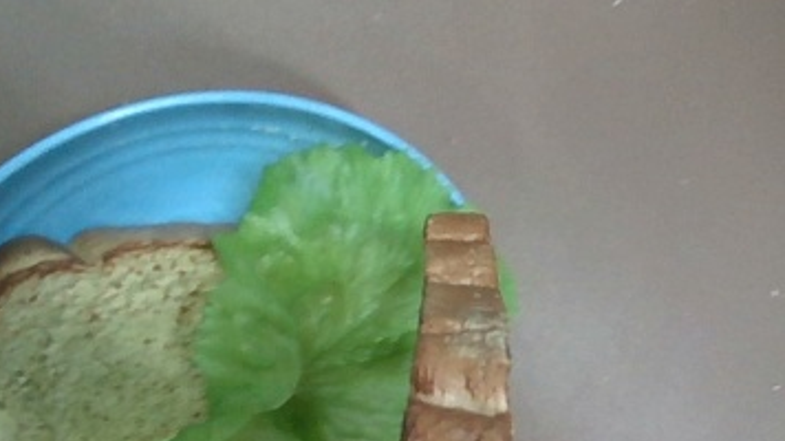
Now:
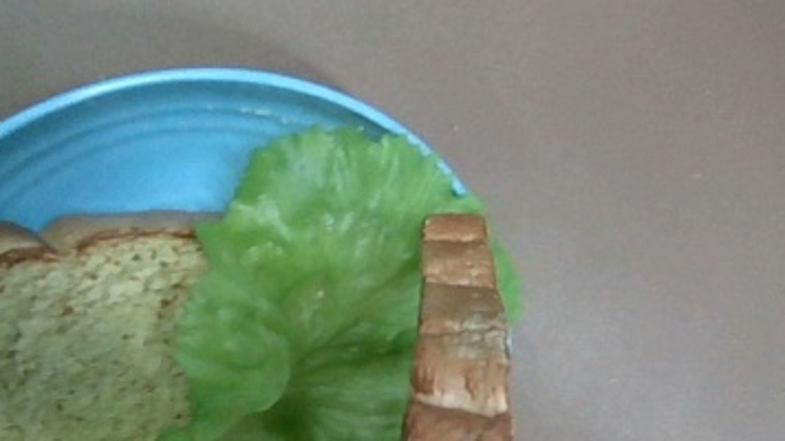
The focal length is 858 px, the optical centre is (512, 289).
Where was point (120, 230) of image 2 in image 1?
[142, 242]
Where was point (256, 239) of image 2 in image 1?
[269, 248]
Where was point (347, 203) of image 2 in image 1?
[353, 215]
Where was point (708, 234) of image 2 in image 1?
[696, 238]
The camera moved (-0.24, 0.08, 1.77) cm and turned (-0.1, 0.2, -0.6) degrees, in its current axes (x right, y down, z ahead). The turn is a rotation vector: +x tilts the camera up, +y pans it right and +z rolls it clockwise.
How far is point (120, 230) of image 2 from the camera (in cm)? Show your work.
Same point in image 1: (142, 242)
Lens distortion: small
Corrected for the turn = (142, 242) rotated by (0.1, -0.2, 0.6) degrees = (139, 237)
Disparity in x = 139 - 120 = 19 px
Pixels from centre = 139 - 512 = -373 px
Depth = (focal length * move right - pixels from centre * move ahead) / disparity = (858 * (-0.24) - (-373) * 1.77) / 19 = (-205.92 - (-660.21)) / 19 = 454.29 / 19 = 23.9 cm
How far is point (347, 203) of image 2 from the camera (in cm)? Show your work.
Same point in image 1: (353, 215)
Lens distortion: small
Corrected for the turn = (353, 215) rotated by (0.1, -0.2, 0.6) degrees = (351, 212)
Disparity in y = 212 - 203 = 9 px, too small to triangulate
Estimated depth ~ 21.8 cm
